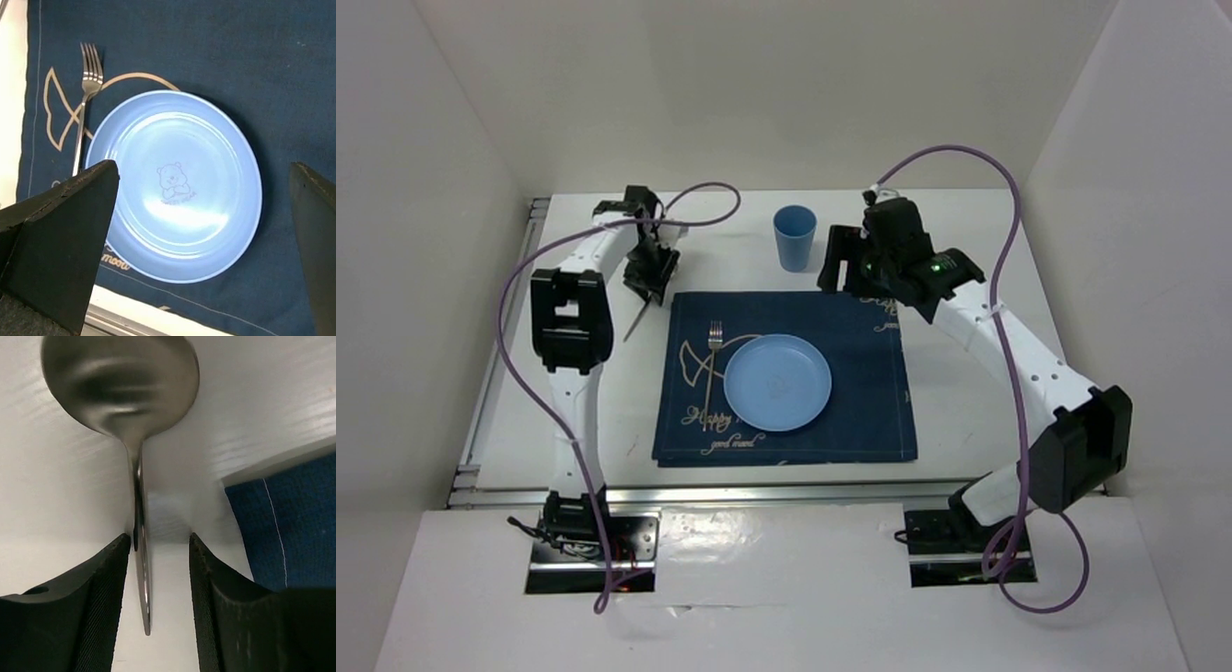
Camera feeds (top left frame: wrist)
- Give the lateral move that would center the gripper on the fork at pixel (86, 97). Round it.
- 6 inches left
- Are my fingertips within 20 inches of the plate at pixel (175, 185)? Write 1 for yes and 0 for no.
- 1
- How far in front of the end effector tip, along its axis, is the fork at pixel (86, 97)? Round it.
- 8 inches
